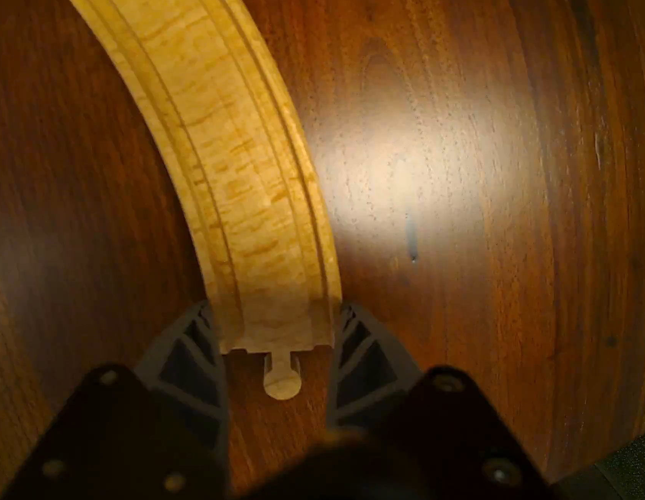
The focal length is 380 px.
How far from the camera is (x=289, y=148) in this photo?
0.10 meters

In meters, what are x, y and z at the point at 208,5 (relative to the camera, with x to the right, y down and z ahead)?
(-0.029, -0.063, 0.085)

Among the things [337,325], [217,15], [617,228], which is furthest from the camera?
[617,228]

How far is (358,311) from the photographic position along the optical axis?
108 mm

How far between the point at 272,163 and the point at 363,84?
1.59 inches

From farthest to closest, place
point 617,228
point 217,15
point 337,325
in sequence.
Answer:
point 617,228 → point 337,325 → point 217,15

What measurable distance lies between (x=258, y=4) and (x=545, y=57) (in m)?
0.10

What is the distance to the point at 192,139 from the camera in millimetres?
95

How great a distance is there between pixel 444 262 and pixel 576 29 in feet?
0.31

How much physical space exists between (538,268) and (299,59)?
4.28 inches

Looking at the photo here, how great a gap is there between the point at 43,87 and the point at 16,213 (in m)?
0.04

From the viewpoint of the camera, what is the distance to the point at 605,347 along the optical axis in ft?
0.48

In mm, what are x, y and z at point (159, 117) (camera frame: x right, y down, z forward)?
(-44, -36, 93)

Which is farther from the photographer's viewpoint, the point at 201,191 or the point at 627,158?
the point at 627,158

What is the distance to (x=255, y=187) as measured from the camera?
9.9 cm

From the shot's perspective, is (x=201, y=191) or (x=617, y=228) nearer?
(x=201, y=191)

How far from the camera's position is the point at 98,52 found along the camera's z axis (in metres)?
0.10

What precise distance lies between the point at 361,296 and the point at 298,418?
1.99 inches

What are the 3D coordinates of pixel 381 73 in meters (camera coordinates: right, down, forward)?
(0.019, -0.054, 0.111)

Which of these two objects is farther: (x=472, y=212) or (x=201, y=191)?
(x=472, y=212)

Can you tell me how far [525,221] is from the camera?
12.8 cm

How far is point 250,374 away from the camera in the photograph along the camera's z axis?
5.09 inches

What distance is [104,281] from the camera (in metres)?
0.12
